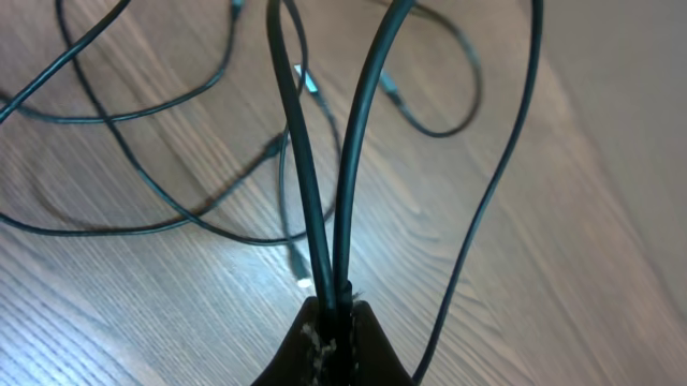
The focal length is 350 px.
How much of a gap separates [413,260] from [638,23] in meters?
0.31

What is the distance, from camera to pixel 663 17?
1.027 feet

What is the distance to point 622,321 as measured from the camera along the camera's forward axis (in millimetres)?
475

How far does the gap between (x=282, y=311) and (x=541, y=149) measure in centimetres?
35.5

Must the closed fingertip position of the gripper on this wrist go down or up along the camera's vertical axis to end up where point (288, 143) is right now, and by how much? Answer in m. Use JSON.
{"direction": "up", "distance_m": 0.081}

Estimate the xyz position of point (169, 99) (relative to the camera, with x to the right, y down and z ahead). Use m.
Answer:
(-0.148, -0.080, 0.291)

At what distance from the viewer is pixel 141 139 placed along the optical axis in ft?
0.94

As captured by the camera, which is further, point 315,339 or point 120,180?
point 120,180

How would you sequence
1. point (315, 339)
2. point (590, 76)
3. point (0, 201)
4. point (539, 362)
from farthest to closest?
point (539, 362), point (590, 76), point (0, 201), point (315, 339)

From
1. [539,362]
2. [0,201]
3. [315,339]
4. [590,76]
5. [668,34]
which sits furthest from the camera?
[539,362]

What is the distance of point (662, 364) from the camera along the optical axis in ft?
1.65

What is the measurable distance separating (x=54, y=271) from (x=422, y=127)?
349 mm

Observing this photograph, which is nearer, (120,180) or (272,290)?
(120,180)

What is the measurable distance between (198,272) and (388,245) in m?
0.18

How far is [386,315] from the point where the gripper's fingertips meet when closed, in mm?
283

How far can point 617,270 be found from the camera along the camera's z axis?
1.547 ft

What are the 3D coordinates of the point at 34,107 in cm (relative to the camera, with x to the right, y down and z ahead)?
(-23.5, -6.5, 26.2)

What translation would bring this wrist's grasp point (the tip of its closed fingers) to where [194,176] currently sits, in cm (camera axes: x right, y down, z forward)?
(-12.8, -4.9, 20.3)

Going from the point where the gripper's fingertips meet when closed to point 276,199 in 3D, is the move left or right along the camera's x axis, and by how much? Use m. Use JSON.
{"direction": "left", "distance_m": 0.062}

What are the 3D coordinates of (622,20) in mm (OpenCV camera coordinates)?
(271, -170, 338)

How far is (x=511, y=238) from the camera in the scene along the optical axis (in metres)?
0.41

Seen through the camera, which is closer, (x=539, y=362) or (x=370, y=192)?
(x=370, y=192)

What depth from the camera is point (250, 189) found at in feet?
1.03

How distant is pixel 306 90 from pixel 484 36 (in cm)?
22.2

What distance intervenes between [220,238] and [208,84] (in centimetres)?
13.5

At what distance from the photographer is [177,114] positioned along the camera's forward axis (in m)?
0.29

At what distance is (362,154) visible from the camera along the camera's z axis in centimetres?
34.8
